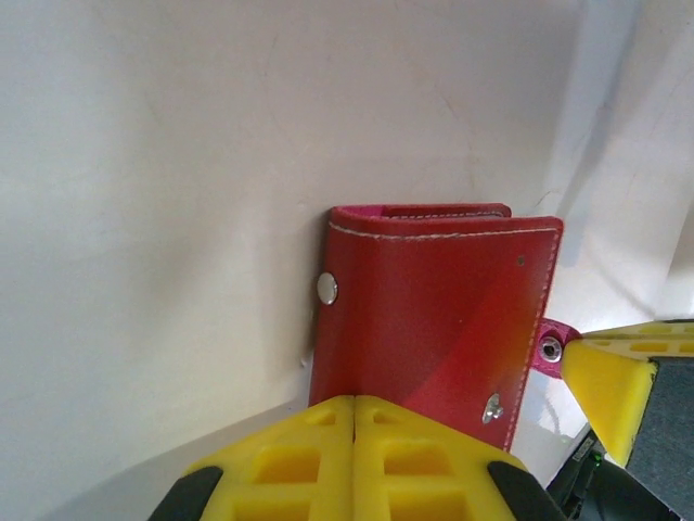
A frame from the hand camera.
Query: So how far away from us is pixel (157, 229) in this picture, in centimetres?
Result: Its depth is about 6.3 centimetres.
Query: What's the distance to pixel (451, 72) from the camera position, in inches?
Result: It's about 4.1 inches away.
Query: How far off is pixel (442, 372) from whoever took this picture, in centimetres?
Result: 10.9 centimetres.
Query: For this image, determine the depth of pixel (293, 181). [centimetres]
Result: Estimated at 7.9 centimetres.
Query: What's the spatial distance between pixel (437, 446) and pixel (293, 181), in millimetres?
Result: That's roughly 52 millimetres.
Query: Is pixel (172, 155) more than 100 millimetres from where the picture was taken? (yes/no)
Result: No
